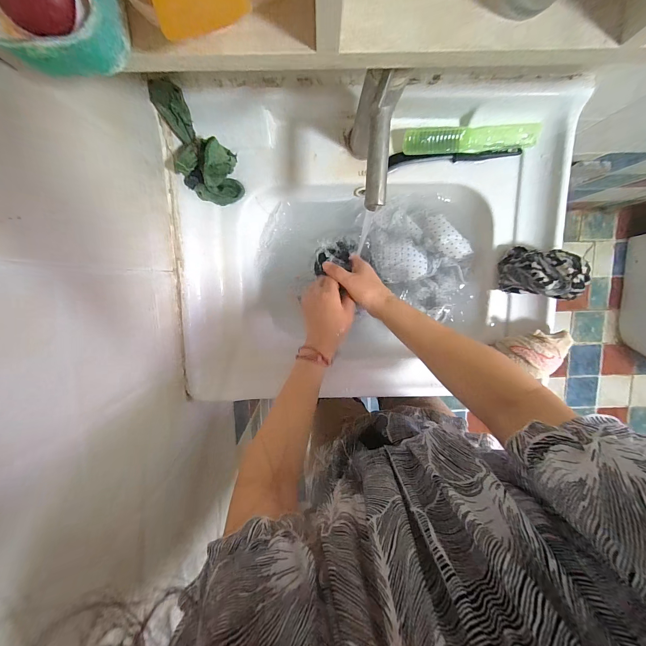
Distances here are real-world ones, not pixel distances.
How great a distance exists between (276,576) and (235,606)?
0.04m

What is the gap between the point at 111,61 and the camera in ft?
0.65

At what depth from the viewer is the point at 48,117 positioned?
0.802ft

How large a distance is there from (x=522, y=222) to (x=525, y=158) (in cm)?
9.6

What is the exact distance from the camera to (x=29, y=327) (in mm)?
233

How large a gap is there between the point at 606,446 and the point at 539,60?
0.29m

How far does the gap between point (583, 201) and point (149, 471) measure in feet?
5.57

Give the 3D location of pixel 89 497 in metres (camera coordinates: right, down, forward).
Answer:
(-0.232, 0.173, 0.288)

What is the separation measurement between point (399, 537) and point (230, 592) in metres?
0.13

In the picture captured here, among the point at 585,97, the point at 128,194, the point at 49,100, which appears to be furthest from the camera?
the point at 585,97

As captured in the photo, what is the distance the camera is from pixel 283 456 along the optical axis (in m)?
0.37

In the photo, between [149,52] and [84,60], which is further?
[149,52]

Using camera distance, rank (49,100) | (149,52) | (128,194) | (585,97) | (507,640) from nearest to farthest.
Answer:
1. (507,640)
2. (149,52)
3. (49,100)
4. (128,194)
5. (585,97)

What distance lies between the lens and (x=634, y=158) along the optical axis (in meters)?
0.67

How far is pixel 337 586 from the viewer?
0.22 metres

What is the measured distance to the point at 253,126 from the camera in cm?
43.6

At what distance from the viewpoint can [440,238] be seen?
502 mm

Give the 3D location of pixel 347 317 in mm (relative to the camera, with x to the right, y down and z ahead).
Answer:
(35, -8, 424)

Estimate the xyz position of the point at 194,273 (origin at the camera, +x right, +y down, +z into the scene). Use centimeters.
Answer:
(-20.6, -8.0, 46.6)

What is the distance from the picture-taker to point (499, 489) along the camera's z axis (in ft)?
0.80

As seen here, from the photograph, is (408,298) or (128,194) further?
(408,298)

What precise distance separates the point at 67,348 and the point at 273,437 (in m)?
0.24
